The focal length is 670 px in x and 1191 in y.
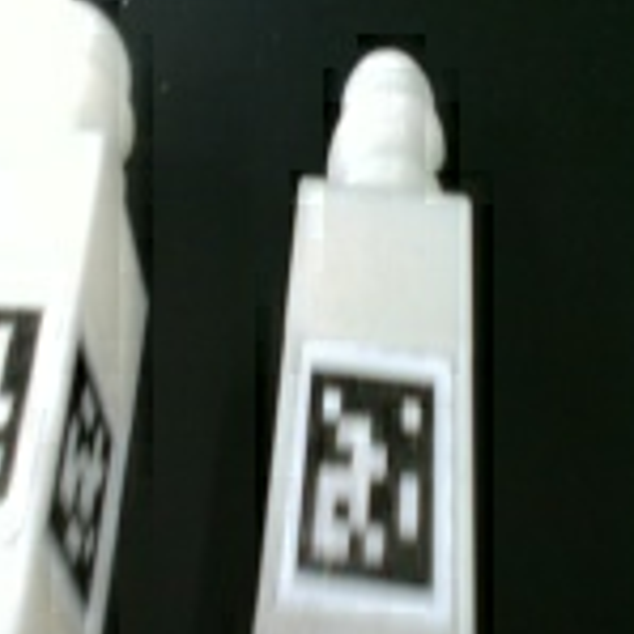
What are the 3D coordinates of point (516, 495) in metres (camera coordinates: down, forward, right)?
(0.020, 0.131, 0.040)

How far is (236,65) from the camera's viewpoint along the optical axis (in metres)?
0.174

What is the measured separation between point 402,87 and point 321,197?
0.096 feet

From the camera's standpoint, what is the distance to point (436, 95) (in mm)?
168

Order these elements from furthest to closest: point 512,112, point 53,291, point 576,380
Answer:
point 512,112 > point 576,380 > point 53,291

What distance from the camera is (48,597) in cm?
10.6

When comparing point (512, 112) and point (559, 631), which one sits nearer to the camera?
point (559, 631)

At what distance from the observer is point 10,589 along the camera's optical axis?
99 mm

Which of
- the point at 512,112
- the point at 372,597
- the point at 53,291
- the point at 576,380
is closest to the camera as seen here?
the point at 372,597

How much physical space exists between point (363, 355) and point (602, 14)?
0.108m

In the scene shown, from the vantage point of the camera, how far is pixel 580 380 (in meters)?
0.139

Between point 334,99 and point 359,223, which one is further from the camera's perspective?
point 334,99

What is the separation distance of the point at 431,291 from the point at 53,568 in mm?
65

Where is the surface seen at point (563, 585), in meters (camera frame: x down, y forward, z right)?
(0.029, 0.124, 0.047)

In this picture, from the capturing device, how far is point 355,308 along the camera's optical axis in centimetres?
11.1

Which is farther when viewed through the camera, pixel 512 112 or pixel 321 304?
pixel 512 112

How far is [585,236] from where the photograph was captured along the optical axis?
152mm

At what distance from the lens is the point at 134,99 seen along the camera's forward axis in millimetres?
171

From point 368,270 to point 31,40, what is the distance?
78 millimetres

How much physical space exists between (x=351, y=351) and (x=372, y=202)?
1.9cm

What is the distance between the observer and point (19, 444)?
0.347ft

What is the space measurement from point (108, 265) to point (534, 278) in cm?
8.9

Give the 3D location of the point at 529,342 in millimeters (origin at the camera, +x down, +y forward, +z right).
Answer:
(3, 143, 46)
